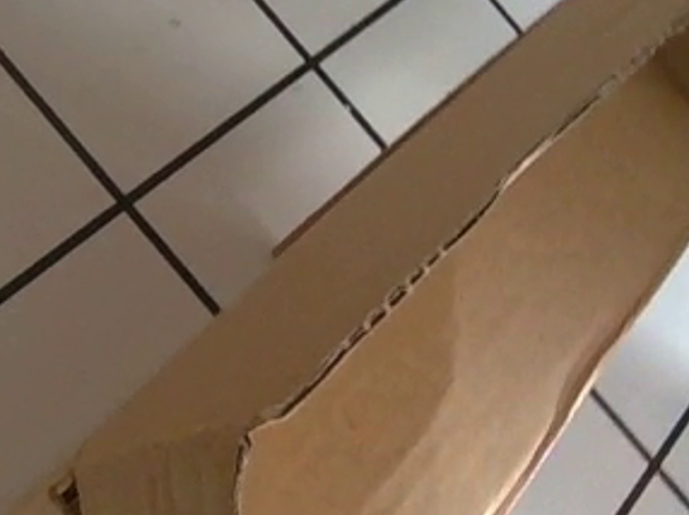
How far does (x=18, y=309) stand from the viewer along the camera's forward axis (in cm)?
27.7

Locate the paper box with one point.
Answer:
(463, 340)

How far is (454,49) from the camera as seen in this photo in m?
0.404

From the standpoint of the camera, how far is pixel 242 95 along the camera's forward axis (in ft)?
1.130

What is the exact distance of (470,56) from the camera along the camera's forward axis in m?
0.407

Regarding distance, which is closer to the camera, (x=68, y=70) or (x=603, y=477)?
(x=68, y=70)

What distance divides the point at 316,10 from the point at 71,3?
0.324 feet

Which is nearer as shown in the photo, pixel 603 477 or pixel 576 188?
pixel 576 188

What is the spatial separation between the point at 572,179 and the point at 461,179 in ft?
0.174

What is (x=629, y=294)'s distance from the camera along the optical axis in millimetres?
191

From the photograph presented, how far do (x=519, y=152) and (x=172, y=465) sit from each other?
6.8cm

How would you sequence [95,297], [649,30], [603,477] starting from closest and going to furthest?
[649,30] < [95,297] < [603,477]

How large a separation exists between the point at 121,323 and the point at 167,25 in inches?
4.49

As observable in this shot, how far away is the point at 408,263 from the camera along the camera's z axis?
0.116 m

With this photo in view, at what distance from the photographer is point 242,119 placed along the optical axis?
341 millimetres

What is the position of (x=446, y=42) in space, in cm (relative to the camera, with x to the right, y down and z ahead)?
(4.1, -8.8, 40.3)

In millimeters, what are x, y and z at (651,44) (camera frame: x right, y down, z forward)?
(45, -32, 150)

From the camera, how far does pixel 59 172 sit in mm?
299
